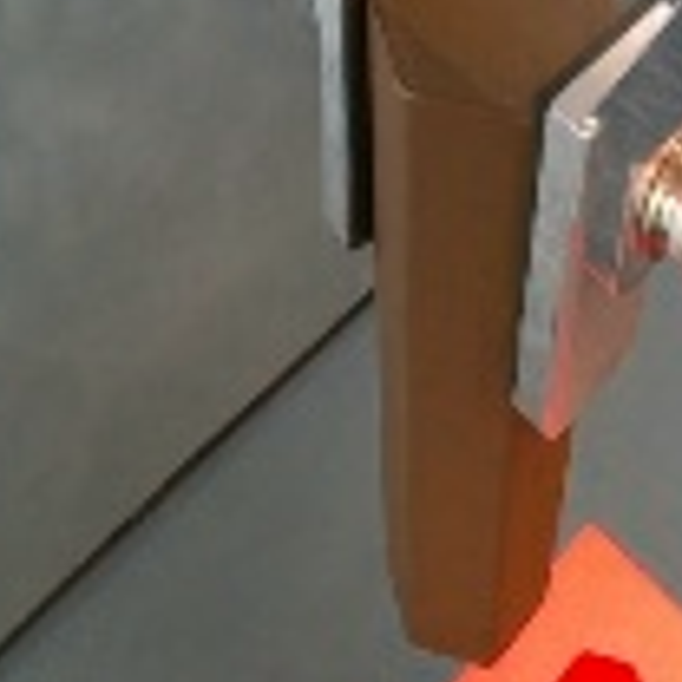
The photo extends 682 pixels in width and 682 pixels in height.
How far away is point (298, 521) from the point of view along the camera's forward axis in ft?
1.48

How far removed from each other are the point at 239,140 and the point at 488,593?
328 mm

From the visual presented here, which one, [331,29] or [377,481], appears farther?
[377,481]

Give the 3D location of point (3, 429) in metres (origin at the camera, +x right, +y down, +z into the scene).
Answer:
(-0.137, 0.028, 0.427)

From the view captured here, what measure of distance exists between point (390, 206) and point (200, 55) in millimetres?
346

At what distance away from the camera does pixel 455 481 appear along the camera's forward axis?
0.538ft

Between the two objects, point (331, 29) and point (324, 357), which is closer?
point (331, 29)

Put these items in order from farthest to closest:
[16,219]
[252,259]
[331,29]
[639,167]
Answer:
[252,259] → [16,219] → [331,29] → [639,167]

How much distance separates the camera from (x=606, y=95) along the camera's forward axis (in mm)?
119

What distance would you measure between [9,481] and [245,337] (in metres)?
0.12

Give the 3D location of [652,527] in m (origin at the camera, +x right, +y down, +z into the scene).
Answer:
(0.135, 0.061, 0.434)

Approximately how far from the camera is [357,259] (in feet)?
1.67

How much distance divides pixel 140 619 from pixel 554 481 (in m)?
0.29

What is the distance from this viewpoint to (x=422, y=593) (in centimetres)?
18.5

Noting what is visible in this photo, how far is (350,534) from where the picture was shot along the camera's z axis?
0.45 meters

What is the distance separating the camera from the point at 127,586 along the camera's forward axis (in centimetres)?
44.0

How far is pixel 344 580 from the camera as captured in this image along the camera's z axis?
0.43 m

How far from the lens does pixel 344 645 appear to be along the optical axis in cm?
41.6

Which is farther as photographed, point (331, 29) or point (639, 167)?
point (331, 29)

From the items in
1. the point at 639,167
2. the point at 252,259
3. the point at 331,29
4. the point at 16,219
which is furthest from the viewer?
the point at 252,259

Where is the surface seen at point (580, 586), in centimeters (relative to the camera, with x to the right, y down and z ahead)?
(8.7, 6.7, 36.5)

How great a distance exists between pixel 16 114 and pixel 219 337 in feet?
0.36

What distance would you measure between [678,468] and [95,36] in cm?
29.0
